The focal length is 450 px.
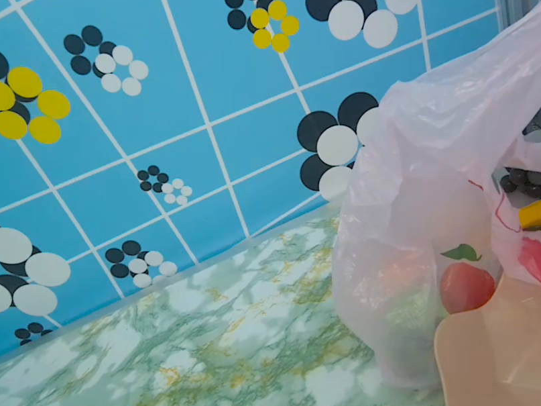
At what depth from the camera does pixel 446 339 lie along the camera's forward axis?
12.93 inches

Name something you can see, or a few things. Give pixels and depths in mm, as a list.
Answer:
- plastic bag [436, 143]: 253 mm

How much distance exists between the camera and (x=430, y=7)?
19.75 inches

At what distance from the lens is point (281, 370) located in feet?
1.490

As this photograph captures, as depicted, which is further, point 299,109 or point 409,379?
point 299,109

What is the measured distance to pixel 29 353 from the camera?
0.656 metres

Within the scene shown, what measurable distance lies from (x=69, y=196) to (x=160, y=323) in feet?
0.623

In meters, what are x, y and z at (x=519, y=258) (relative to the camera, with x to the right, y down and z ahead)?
(0.188, 0.038, 0.324)

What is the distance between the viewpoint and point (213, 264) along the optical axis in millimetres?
613

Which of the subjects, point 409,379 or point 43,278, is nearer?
point 409,379

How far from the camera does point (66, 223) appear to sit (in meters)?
0.616

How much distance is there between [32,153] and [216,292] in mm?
268

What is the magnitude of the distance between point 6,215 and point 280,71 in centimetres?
38.7

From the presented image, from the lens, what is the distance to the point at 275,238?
59.5 cm

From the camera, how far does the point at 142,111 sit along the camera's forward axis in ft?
1.786

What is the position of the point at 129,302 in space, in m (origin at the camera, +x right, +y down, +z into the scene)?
(-0.187, 0.125, 0.638)

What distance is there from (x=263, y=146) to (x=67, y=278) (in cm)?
33.2

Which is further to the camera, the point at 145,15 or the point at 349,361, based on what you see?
the point at 145,15
